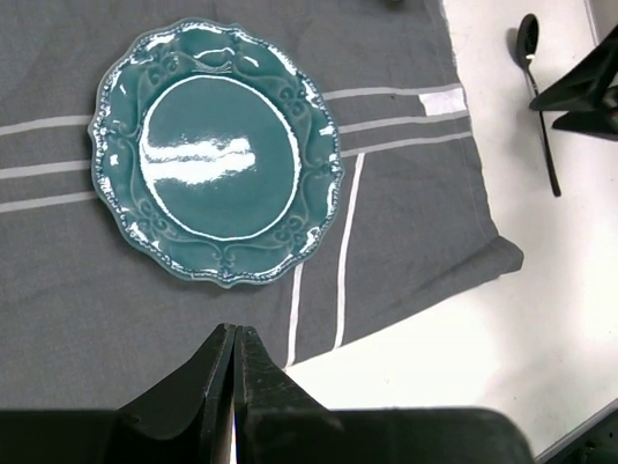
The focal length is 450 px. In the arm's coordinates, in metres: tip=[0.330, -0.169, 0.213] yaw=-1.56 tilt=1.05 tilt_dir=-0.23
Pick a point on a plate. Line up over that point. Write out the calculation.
Plate: at (218, 170)
Spot straight below the gripper: (137, 334)
Offset right in the picture ≈ 0.058 m
Offset up in the picture ≈ 0.128 m
Picture right, in the arm's axes = (cos(yaw), sin(yaw)) = (cos(-1.56), sin(-1.56)) = (0.011, -1.000)
Picture up, in the arm's axes = (-sin(yaw), cos(yaw)) = (1.000, 0.011)
Move = offset right × picture right + offset up × picture up = 0.058 × (0.011, -1.000) + 0.128 × (1.000, 0.011) = (0.129, -0.057) m
New position = tip + move = (0.330, -0.169) + (0.129, -0.057) = (0.459, -0.226) m
Length of the move = √(0.129² + (-0.057)²) = 0.141 m
Lined up before the move (within 0.02 m)? 0.141 ≥ 0.02, so no
